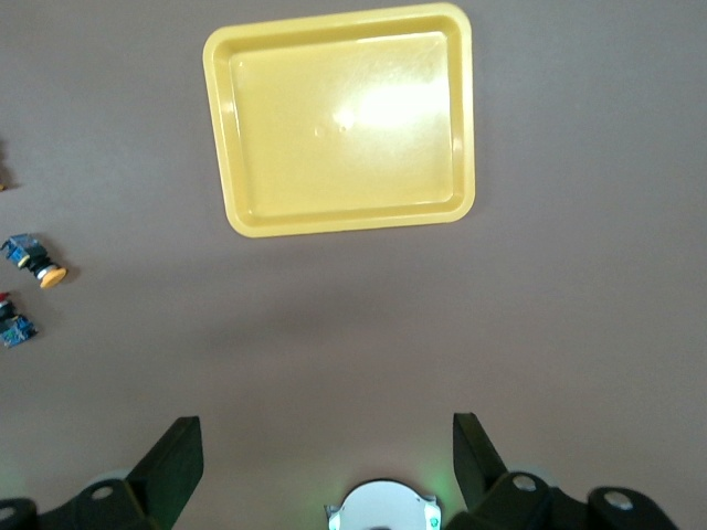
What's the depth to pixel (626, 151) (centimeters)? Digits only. 55.2
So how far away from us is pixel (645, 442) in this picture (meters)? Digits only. 0.655
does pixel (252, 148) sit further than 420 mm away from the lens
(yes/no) Yes
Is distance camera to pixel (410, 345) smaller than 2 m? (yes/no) Yes
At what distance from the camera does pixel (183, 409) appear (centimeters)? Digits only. 68.5
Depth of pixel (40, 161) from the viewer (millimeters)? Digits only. 600
